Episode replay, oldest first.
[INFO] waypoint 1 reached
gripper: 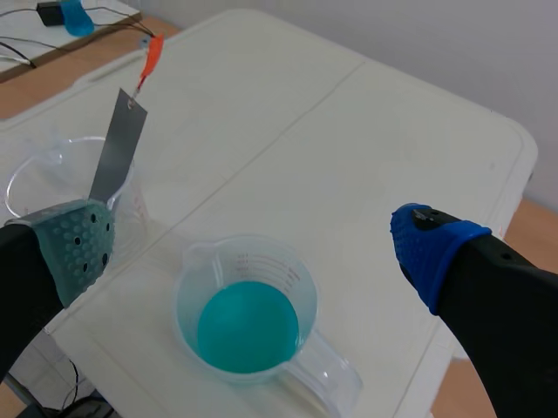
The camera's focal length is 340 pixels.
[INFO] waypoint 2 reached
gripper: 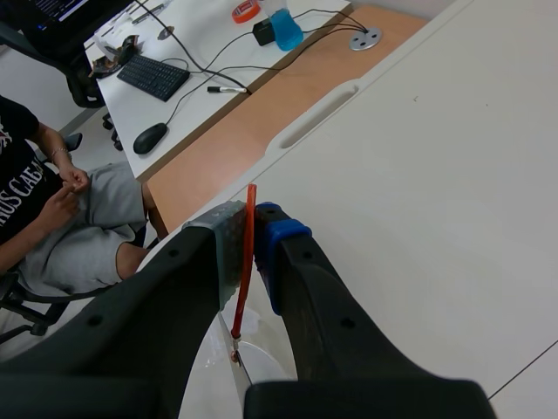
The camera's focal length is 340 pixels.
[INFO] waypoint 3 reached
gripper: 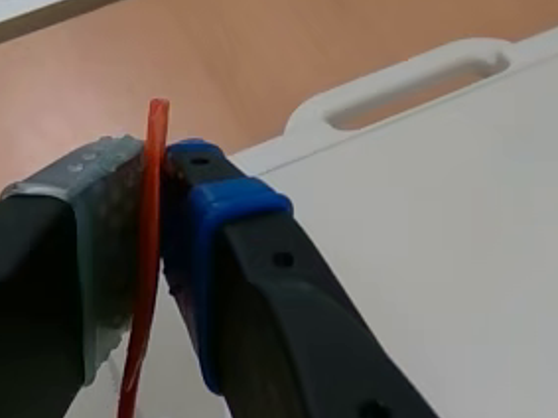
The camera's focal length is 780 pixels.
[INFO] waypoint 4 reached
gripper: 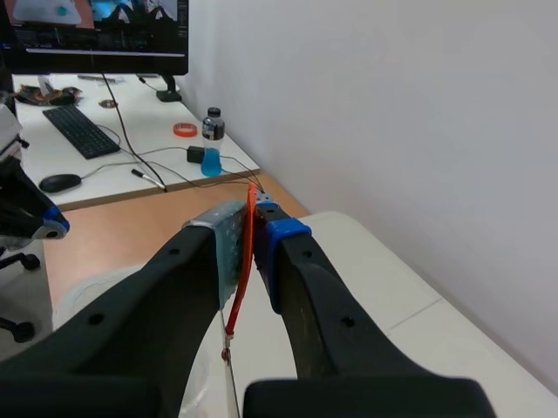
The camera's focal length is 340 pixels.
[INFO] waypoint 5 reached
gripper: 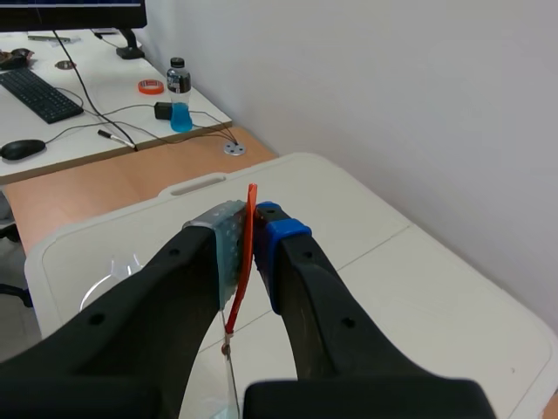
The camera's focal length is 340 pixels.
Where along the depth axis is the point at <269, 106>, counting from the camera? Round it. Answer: 1.01 m.
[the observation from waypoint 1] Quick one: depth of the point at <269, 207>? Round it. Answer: 0.38 m.
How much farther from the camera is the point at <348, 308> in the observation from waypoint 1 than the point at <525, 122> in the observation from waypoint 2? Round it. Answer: 0.05 m.
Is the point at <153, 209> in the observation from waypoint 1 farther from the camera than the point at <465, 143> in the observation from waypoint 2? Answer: Yes.
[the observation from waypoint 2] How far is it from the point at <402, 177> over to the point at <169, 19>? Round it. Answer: 1.34 m.
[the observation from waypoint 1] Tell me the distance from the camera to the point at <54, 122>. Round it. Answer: 0.42 m.
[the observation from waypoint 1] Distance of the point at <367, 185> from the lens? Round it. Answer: 0.40 m.
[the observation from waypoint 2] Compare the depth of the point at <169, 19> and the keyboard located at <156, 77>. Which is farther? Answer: The point at <169, 19>.
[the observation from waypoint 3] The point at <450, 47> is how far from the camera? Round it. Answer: 0.43 m.
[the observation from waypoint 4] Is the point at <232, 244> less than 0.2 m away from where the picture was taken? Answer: Yes.
